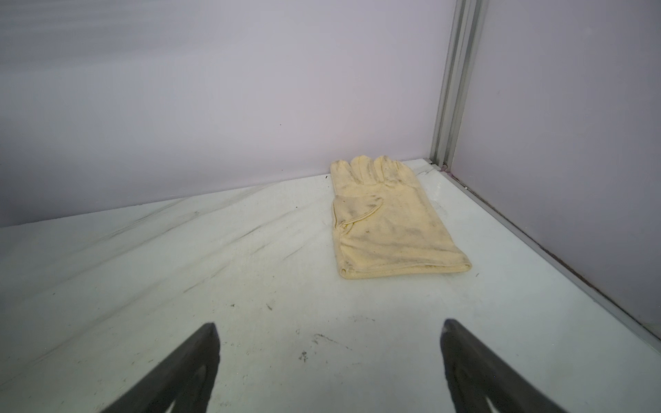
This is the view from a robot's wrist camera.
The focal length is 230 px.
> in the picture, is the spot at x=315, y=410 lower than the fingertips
yes
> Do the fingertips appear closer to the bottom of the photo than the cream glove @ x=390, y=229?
yes
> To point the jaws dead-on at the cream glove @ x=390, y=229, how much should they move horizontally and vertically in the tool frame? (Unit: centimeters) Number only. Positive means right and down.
(+7.6, +6.6)
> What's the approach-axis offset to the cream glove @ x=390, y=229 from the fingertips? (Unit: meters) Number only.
0.177
